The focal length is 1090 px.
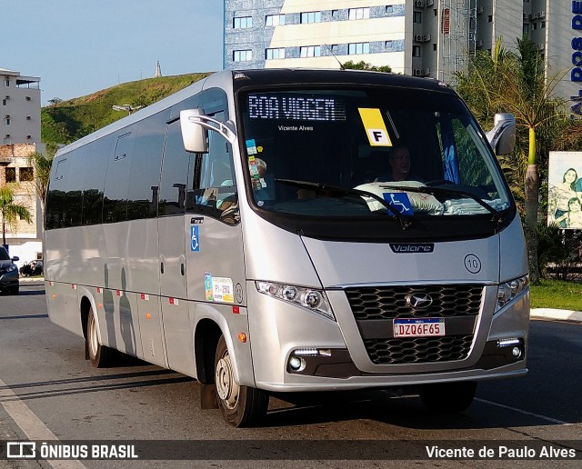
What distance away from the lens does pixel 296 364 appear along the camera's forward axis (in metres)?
8.01

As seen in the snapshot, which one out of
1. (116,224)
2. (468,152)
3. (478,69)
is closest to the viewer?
(468,152)

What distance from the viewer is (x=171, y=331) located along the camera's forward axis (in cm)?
1043

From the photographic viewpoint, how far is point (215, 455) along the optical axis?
25.8 feet

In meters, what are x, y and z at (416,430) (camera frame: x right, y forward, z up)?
(1.01, 8.80, -1.58)

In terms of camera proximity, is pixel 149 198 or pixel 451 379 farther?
pixel 149 198

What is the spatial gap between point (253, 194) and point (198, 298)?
1423mm

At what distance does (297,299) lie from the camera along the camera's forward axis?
7.99 metres

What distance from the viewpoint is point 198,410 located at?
10086 millimetres

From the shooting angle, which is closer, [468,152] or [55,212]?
[468,152]

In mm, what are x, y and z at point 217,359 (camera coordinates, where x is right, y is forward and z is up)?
(-614, 9133, -1049)

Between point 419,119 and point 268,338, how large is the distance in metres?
2.49

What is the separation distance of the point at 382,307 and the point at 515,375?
4.41 feet

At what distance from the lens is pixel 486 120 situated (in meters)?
37.1

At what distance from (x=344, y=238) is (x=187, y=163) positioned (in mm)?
2488

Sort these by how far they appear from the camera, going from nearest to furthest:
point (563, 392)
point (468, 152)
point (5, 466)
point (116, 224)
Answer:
point (5, 466) → point (468, 152) → point (563, 392) → point (116, 224)

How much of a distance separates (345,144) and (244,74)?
3.63 feet

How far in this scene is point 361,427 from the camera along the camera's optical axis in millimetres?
8977

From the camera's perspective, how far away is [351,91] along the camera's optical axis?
30.0ft

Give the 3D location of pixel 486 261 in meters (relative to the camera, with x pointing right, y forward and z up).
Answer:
(1.51, 8.38, -0.21)

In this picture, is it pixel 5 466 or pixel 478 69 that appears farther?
pixel 478 69

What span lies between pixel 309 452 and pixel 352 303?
3.72ft

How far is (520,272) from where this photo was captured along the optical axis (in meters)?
8.59
